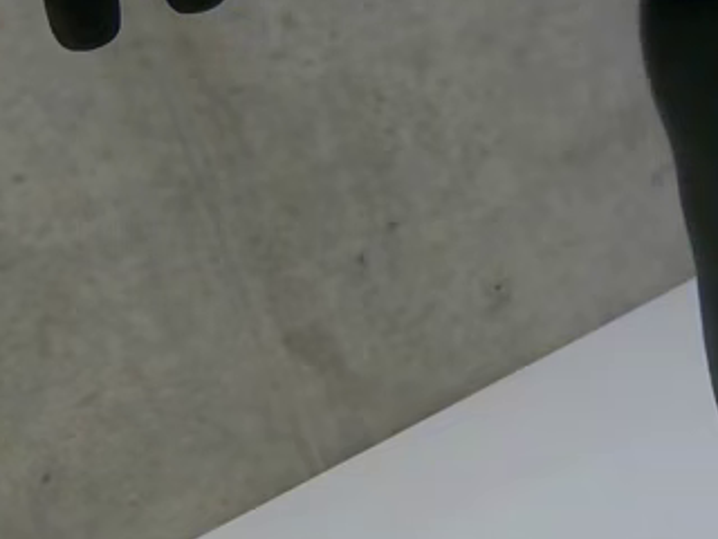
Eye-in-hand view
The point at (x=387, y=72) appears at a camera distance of 0.756 m.
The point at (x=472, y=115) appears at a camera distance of 0.793 m.
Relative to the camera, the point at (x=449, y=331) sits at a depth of 0.791 m.
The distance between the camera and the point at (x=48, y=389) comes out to 0.640 m.
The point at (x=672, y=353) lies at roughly 0.771 m from the camera.
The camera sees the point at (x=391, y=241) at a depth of 0.763 m.
